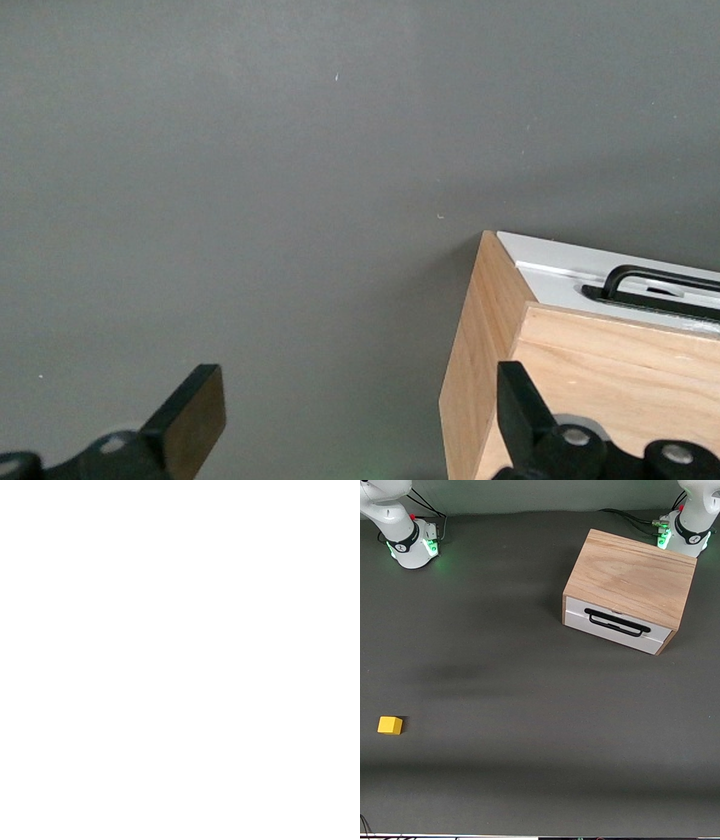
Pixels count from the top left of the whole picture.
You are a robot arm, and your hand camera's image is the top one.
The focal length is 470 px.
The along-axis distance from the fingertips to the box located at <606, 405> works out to 23 cm.
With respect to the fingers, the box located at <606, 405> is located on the right.
